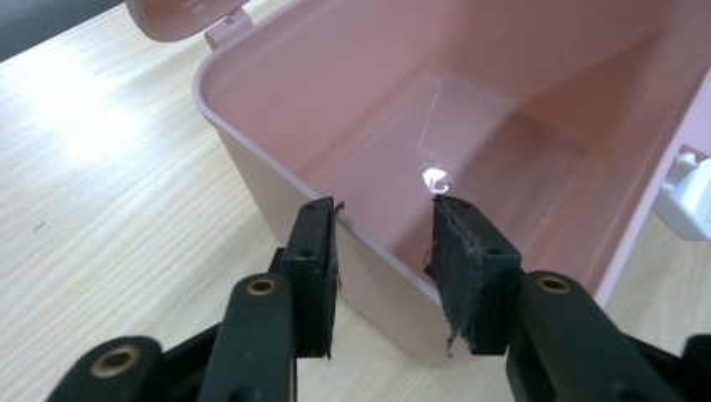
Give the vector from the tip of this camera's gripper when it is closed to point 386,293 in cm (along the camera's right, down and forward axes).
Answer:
(0.0, 2.5, 1.0)

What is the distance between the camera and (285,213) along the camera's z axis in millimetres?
163

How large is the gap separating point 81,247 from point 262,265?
0.418ft

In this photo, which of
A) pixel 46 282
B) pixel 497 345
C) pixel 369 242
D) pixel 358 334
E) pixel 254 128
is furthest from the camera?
pixel 46 282

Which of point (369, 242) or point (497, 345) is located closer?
point (497, 345)

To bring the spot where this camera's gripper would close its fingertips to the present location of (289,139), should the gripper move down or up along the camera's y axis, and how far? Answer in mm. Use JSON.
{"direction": "up", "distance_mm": 42}

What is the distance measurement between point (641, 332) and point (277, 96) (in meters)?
0.238

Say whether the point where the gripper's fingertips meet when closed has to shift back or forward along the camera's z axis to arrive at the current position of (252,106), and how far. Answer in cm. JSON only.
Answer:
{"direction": "forward", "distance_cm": 6.2}

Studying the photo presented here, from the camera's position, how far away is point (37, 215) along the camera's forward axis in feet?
0.847

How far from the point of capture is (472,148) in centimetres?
26.2

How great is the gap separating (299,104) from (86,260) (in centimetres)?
17.8

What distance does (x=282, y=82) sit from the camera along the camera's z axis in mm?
182

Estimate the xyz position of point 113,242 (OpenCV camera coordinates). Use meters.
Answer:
(-0.163, 0.028, 0.245)

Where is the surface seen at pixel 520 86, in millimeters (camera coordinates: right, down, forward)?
(123, -84, 266)

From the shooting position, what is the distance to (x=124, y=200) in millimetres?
262

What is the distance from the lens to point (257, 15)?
0.370 metres

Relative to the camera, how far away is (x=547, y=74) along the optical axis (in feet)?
0.810

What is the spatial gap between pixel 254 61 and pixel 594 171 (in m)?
0.232

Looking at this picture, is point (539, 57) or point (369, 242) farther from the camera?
point (539, 57)

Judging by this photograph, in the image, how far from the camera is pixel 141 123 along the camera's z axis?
0.980 ft

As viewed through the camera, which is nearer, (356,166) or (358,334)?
(358,334)

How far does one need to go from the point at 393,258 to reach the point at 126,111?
309mm

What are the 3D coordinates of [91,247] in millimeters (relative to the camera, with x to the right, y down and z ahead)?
(-178, 32, 244)

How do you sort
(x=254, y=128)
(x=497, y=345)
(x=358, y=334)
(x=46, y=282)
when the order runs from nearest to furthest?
1. (x=497, y=345)
2. (x=254, y=128)
3. (x=358, y=334)
4. (x=46, y=282)

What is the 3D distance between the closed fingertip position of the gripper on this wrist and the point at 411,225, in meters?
0.124

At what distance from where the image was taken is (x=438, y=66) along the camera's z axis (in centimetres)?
29.1

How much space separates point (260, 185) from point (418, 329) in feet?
0.290
